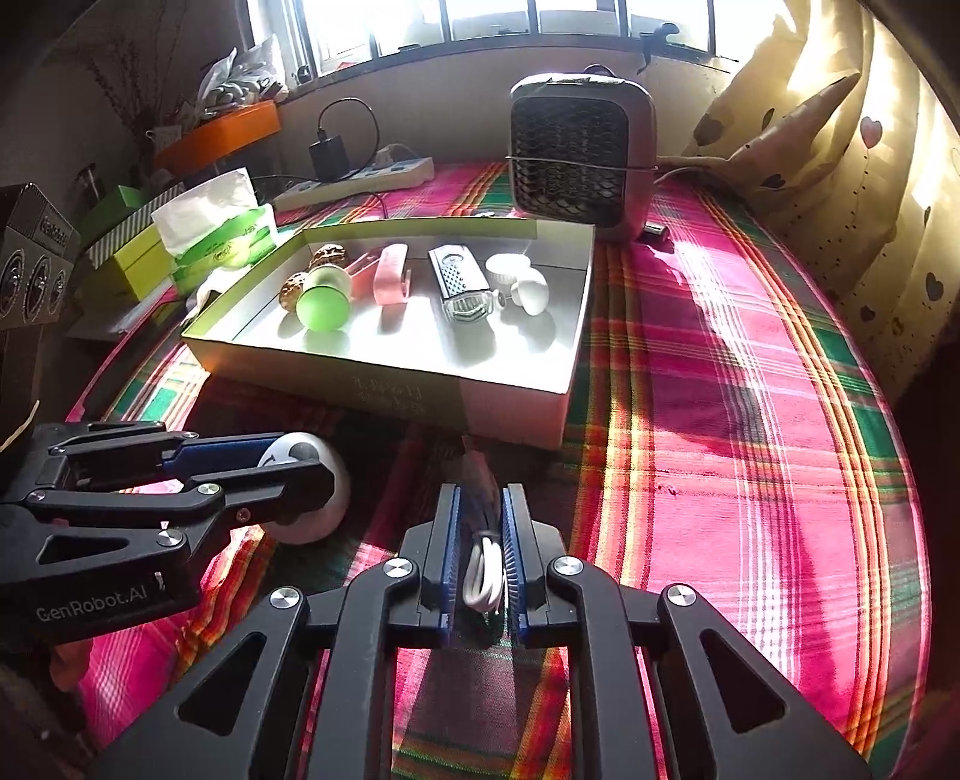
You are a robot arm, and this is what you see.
If the photo were read like a map with north at the top, which of the white cap near (531, 291) or the white round gadget near (311, 526) would be further north?
the white cap
Raising the minimum range of a depth filter until one of the power strip near (405, 174) or the white cap near (531, 291) is dropped, which goes first?
the white cap
If this were one lens of a stereo pair, which would show the larger disparity between left and right images: the white round gadget near (311, 526) or the power strip near (405, 174)?
the white round gadget
If the white round gadget near (311, 526)'s image x-coordinate (increasing rightward) were mistakenly reported using the white cap near (531, 291)'s, would the value be too large or too small?
too large
Reading the objects left to right like words in a sentence, does the white cap near (531, 291) come after or before the white round gadget near (311, 526)?
after
